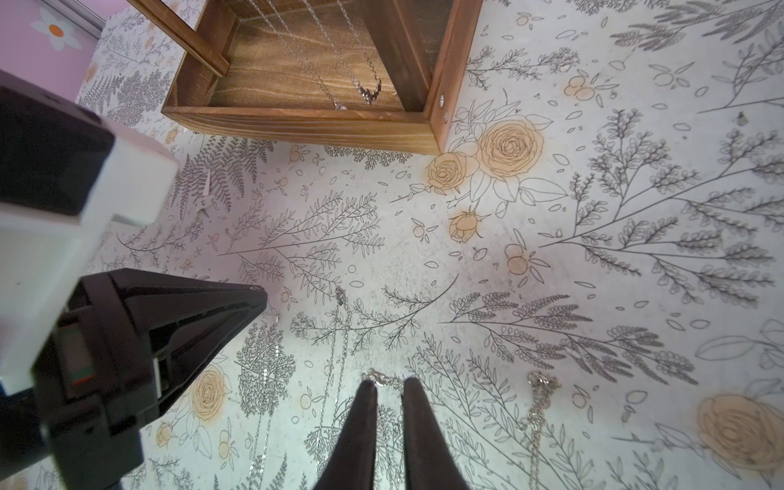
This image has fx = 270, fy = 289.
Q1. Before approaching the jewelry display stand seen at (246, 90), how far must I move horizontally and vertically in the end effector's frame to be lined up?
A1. left by 15.2 centimetres; up by 9.3 centimetres

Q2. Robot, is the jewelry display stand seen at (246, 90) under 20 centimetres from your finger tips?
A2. nope

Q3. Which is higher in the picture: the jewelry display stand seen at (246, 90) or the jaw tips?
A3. the jewelry display stand seen at (246, 90)

